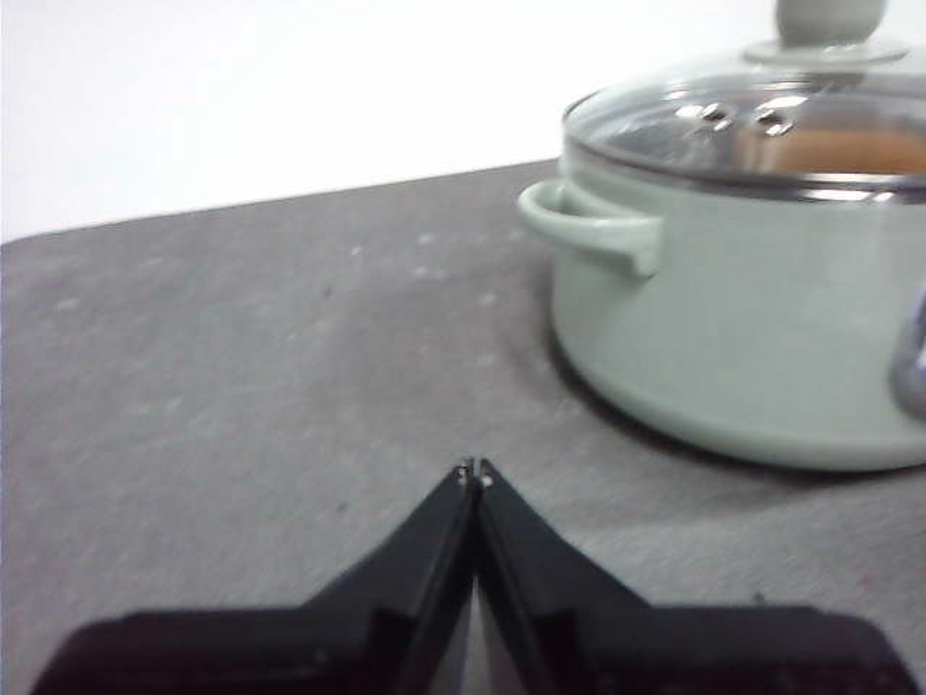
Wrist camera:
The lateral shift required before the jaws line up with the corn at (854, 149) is 21.0 cm to the right.
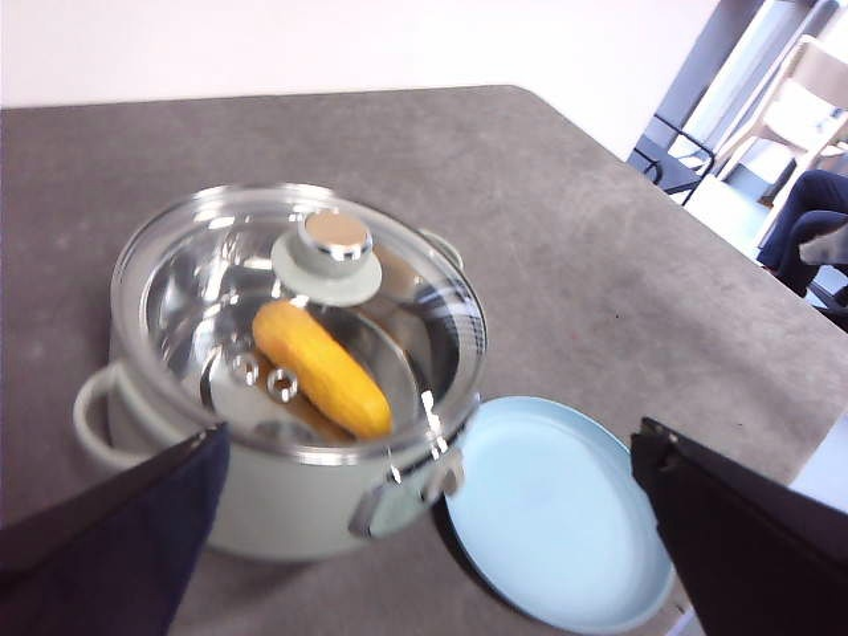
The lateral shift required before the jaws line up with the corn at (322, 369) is 8.0 cm to the left.
